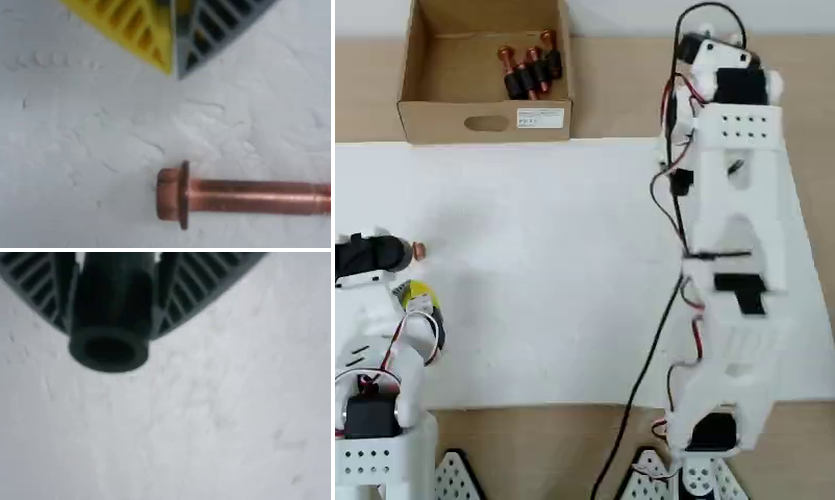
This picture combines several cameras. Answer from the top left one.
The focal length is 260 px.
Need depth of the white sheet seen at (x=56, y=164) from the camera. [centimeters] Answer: 15.4cm
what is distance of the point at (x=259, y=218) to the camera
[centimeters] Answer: 14.7cm
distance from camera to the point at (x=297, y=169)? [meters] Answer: 0.147m
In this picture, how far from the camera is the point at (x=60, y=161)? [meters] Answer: 0.154m
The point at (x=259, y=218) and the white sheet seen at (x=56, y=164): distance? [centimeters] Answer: 11.9cm
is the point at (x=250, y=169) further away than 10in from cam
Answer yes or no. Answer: No
